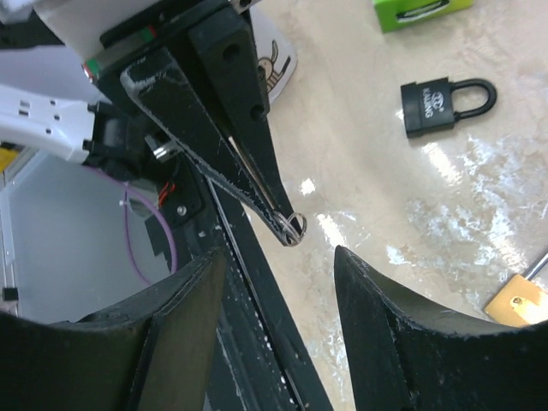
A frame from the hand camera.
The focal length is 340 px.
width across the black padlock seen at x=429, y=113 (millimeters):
52
